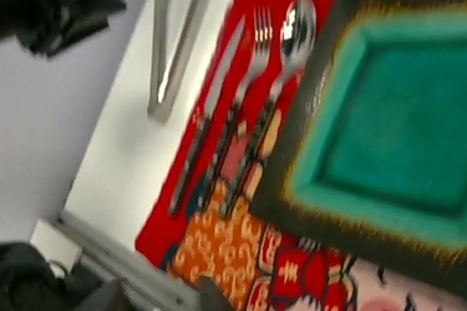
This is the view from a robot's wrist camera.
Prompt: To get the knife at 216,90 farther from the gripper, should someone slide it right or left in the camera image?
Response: right

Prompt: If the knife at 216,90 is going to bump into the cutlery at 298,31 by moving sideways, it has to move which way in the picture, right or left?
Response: right

